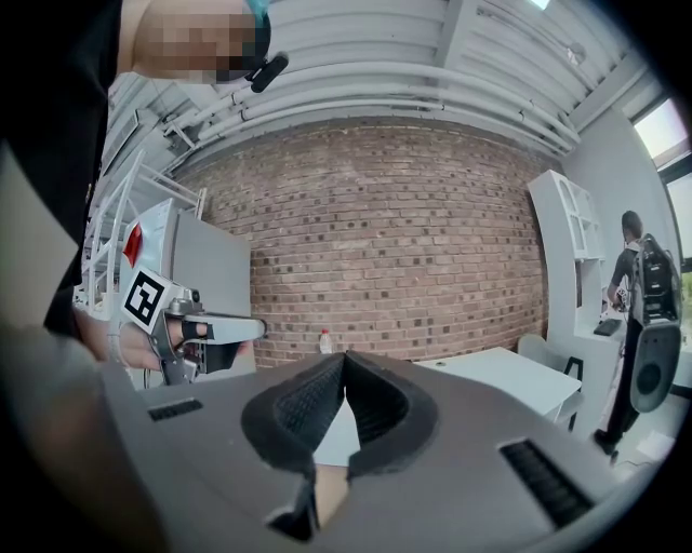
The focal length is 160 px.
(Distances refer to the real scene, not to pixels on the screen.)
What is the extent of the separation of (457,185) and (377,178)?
22.60 inches

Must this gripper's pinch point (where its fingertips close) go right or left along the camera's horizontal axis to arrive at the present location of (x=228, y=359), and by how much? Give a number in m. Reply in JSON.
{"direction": "left", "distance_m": 0.167}

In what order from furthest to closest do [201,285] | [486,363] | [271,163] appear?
[271,163] → [486,363] → [201,285]

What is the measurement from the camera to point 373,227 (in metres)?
0.949

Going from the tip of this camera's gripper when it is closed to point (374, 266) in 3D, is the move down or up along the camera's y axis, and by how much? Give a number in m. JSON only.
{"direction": "up", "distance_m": 0.103}

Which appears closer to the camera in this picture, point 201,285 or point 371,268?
point 201,285

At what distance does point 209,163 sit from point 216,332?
1907 millimetres

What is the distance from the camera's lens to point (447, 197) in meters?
0.922

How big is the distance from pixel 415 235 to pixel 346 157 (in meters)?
0.729

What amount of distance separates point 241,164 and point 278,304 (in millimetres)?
1203

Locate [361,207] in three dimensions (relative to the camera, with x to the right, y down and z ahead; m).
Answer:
(0.105, -0.415, 0.964)

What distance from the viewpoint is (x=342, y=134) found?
1025 mm

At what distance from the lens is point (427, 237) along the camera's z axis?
3.007ft

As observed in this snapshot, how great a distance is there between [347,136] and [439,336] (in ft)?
5.015

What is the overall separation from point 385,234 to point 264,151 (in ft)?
3.918

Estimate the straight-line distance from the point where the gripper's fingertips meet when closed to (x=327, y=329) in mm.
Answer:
821

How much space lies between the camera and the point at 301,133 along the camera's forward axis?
41.66 inches

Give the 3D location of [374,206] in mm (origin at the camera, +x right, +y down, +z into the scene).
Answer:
(186, -422, 958)

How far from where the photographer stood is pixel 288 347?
0.941 metres

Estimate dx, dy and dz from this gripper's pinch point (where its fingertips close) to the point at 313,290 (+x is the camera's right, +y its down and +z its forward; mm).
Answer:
(-180, 37, 847)

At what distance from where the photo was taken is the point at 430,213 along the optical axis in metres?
0.925

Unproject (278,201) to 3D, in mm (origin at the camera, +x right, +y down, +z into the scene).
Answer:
(-452, -503, 1017)

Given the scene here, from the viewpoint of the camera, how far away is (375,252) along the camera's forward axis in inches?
36.91

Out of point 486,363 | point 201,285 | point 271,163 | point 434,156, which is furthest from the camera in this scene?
point 271,163

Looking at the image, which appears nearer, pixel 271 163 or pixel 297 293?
pixel 297 293

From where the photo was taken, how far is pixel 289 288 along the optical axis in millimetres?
967

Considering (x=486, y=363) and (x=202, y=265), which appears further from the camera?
(x=486, y=363)
